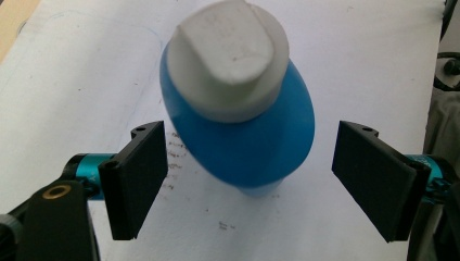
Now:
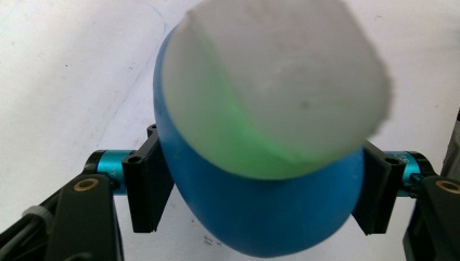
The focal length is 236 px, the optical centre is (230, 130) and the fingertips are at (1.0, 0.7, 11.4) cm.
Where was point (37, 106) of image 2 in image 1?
[58, 128]
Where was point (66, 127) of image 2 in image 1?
[86, 143]
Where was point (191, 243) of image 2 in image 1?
[207, 230]
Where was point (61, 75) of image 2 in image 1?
[76, 98]
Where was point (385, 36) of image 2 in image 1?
[358, 24]
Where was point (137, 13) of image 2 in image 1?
[135, 35]
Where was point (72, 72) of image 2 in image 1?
[85, 94]
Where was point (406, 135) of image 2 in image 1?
[388, 108]
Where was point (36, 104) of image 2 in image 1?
[57, 127]
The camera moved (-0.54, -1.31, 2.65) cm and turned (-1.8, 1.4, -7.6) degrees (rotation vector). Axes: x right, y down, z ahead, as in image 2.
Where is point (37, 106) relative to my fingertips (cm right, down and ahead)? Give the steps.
Same point in image 1: (58, 128)
Lens distortion: small
Without the rotation = (58, 128) rotated by (1.8, -1.4, 7.6) degrees = (51, 97)
Disparity in x = 51 - 37 = 14 px
Pixels from centre = 51 - 230 = -179 px
Depth = (focal length · move right - pixels from centre · move ahead) / disparity = (236 · (-0.54) - (-179) · 2.65) / 14 = (-127.44 - (-474.35)) / 14 = 346.91 / 14 = 24.8 cm
Right of the camera ≈ -20.5 cm
Down from the camera ≈ -2.6 cm
From the fingertips = (right, down, depth) - fingertips = (-20.5, -2.6, 24.8) - (1.0, 0.7, 11.4) = (-21.5, -3.3, 13.4) cm
If I closed now, would that point be between the fingertips? no
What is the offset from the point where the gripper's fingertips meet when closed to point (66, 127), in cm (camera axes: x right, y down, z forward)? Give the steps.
Same point in image 1: (86, 143)
Lens distortion: small
Without the rotation = (86, 143) rotated by (1.8, -1.4, 7.6) degrees = (78, 116)
Disparity in x = 78 - 66 = 12 px
Pixels from centre = 78 - 230 = -152 px
Depth = (focal length · move right - pixels from centre · move ahead) / disparity = (236 · (-0.54) - (-152) · 2.65) / 12 = (-127.44 - (-402.8)) / 12 = 275.36 / 12 = 22.9 cm
Right of the camera = (x - centre x) · depth / focal length = (66 - 230) · 22.9 / 236 = -15.9 cm
Down from the camera = (y - centre y) · depth / focal length = (127 - 130) · 22.9 / 236 = -0.3 cm
From the fingertips = (right, down, depth) - fingertips = (-15.9, -0.3, 22.9) - (1.0, 0.7, 11.4) = (-16.9, -1.0, 11.5) cm
If I closed now, would that point be between the fingertips? no
